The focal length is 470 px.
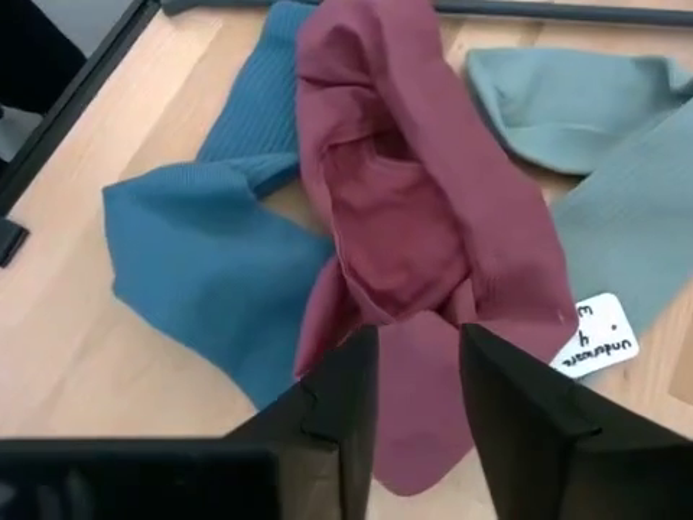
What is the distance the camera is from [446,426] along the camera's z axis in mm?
196

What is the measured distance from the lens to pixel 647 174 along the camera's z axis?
9.61 inches

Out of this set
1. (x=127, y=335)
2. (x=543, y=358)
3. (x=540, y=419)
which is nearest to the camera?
(x=540, y=419)

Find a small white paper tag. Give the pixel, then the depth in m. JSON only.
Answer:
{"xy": [601, 331], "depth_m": 0.241}

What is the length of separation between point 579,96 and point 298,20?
0.186 m

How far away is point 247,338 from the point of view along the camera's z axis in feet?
0.782

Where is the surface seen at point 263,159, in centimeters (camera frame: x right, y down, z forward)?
(-4.4, -5.4, 25.3)

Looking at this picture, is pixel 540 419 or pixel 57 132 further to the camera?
pixel 57 132

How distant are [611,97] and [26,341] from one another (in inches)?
14.55

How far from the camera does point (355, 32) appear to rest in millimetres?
241

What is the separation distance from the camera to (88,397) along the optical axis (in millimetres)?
253

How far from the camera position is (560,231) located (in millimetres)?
256

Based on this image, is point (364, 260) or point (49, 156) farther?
point (49, 156)

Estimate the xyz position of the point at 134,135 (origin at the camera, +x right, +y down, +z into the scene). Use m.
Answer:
(-0.129, -0.077, 0.293)

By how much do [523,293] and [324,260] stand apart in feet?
0.329

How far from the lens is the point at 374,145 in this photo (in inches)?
10.11

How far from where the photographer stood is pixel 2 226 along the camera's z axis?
275 mm

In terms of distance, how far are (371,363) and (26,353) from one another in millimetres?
253
